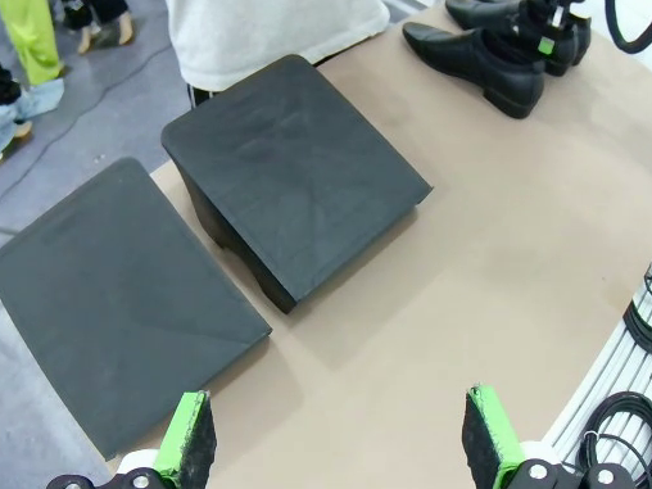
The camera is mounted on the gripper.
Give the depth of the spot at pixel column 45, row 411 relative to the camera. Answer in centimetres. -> About 125.1 centimetres from the camera.
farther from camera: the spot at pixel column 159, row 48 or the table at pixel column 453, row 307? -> the spot at pixel column 159, row 48
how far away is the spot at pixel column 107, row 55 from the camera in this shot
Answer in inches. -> I'd say 83.2 inches.
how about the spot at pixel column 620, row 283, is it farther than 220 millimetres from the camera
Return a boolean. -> true
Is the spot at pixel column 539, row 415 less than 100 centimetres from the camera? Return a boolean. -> true
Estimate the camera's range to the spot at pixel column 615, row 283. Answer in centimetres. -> It's roughly 54.3 centimetres from the lens.
